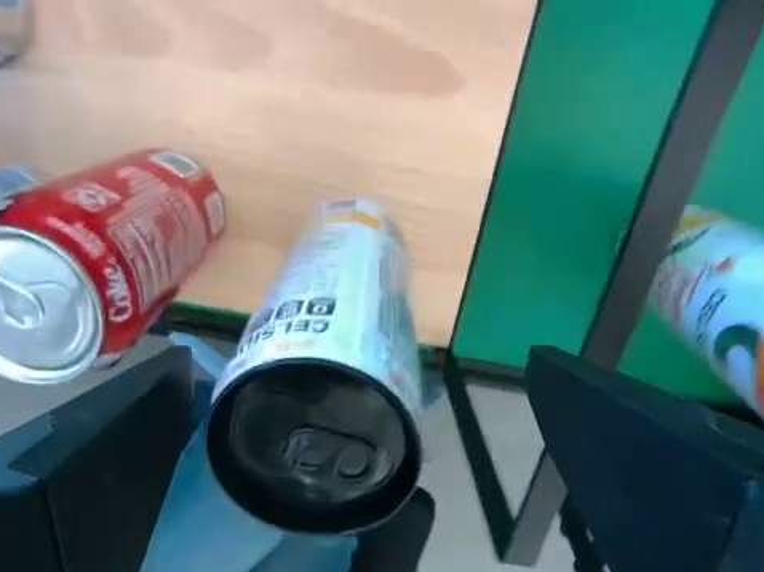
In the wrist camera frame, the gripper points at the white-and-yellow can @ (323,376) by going down.
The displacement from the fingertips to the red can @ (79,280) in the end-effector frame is 83 mm left, 4 mm up and 49 mm forward.
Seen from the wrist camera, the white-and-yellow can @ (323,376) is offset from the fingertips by 11 mm left.
